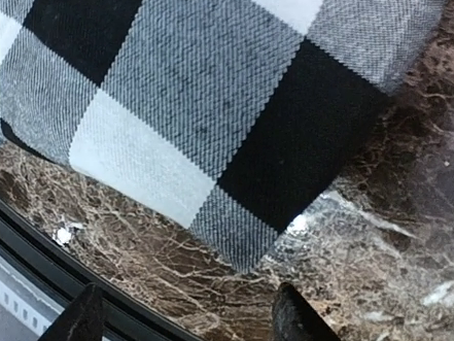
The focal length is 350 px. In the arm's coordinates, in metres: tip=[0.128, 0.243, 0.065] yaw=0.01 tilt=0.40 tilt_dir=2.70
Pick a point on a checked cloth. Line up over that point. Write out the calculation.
Checked cloth: pixel (193, 38)
Spot straight below the gripper: (236, 211)
Gap right in the image ≈ -0.001 m
Gap up in the image ≈ 0.071 m
Image right, in the arm's axes = (cos(yaw), sin(yaw)) = (cos(0.01), sin(0.01)) = (1.000, 0.010)
Image up, in the arm's axes = (-sin(yaw), cos(yaw)) = (-0.010, 1.000)
Move = gap right × image right + gap up × image up = -0.001 × (1.000, 0.010) + 0.071 × (-0.010, 1.000) = (-0.002, 0.071) m
Target = tip + move = (0.128, 0.243) + (-0.002, 0.071) = (0.126, 0.314) m
Distance to move = √((-0.002)² + 0.071²) = 0.071 m
Lined up before moving (within 0.02 m)? 0.071 ≥ 0.02, so no
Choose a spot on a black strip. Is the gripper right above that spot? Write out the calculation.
Black strip: pixel (133, 326)
Spot straight below the gripper: (236, 211)
Gap right in the image ≈ -0.059 m
Gap up in the image ≈ -0.099 m
Image right, in the arm's axes = (cos(yaw), sin(yaw)) = (cos(0.01), sin(0.01)) = (1.000, 0.010)
Image up, in the arm's axes = (-sin(yaw), cos(yaw)) = (-0.010, 1.000)
Move = gap right × image right + gap up × image up = -0.059 × (1.000, 0.010) + (-0.099) × (-0.010, 1.000) = (-0.058, -0.100) m
Target = tip + move = (0.128, 0.243) + (-0.058, -0.100) = (0.070, 0.143) m
Distance to move = √((-0.058)² + (-0.100)²) = 0.116 m
Lined up (within 0.02 m)? 0.116 ≥ 0.02, so no
